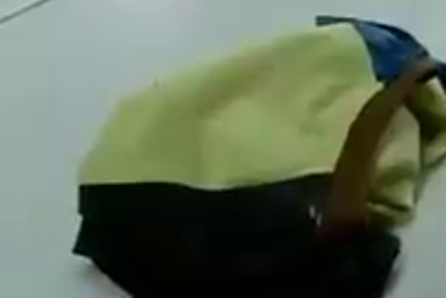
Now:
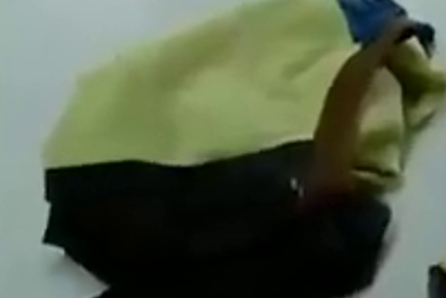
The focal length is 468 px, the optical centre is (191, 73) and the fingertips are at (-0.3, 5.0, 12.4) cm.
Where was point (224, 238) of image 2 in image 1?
[246, 260]
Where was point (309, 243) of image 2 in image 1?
[330, 270]
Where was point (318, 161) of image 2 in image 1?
[336, 192]
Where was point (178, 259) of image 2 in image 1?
[201, 276]
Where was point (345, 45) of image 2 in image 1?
[368, 83]
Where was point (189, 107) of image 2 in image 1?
[221, 135]
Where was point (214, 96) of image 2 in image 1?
[244, 126]
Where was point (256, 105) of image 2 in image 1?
[282, 137]
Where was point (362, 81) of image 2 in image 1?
[383, 118]
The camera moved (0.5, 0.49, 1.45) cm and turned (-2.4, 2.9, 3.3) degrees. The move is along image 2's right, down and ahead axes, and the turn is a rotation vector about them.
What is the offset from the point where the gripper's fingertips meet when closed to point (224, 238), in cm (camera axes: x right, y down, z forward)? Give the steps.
Same point in image 1: (246, 260)
Lens distortion: too large to triangulate
Depth ≈ 19.1 cm
Right of the camera ≈ 1.4 cm
Down from the camera ≈ 7.1 cm
Offset = (right, down, depth) - fingertips = (1.4, 7.1, 19.1) - (-0.3, 5.0, 12.4) = (1.7, 2.1, 6.7) cm
Between the fingers? no
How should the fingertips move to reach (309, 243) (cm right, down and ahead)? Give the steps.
Same point in image 1: (330, 270)
Lens distortion: too large to triangulate
Depth ≈ 19.0 cm
Right of the camera ≈ 5.2 cm
Down from the camera ≈ 7.4 cm
Offset = (right, down, depth) - fingertips = (5.2, 7.4, 19.0) - (-0.3, 5.0, 12.4) = (5.5, 2.4, 6.6) cm
Between the fingers? no
